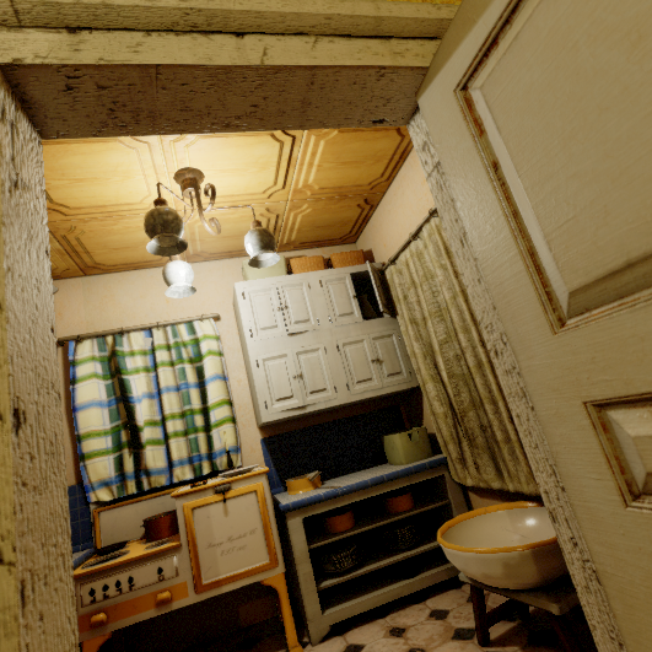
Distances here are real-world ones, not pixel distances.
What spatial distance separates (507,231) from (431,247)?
168 centimetres

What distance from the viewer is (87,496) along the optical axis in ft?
9.15

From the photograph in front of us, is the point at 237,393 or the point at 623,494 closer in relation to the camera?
the point at 623,494

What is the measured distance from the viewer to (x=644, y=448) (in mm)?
751

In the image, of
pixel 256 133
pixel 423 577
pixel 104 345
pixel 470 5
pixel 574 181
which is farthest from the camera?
pixel 104 345

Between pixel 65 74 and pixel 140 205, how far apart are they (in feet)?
6.16

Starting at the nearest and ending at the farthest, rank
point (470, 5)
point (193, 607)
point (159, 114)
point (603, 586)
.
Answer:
point (603, 586), point (470, 5), point (159, 114), point (193, 607)

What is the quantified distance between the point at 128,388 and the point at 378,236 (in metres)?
2.44

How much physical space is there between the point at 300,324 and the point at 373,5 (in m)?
2.23

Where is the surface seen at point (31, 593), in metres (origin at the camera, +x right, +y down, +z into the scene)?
(-0.47, 0.43, 0.61)

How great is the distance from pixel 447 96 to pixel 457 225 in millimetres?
350

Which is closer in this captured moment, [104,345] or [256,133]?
[256,133]

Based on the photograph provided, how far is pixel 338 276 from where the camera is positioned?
3328 mm

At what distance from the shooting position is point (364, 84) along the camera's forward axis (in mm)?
1138

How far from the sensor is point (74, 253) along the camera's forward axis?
2958mm

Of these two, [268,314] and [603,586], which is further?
[268,314]

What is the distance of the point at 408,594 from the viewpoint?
2.74m

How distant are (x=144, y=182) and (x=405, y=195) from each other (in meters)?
1.83

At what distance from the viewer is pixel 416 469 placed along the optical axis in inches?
111

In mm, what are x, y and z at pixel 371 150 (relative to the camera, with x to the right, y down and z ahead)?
(308, -1206, 2699)

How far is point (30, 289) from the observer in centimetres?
80

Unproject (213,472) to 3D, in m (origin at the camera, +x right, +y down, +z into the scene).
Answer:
(-0.91, 1.17, 3.13)

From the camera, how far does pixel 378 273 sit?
3.41m
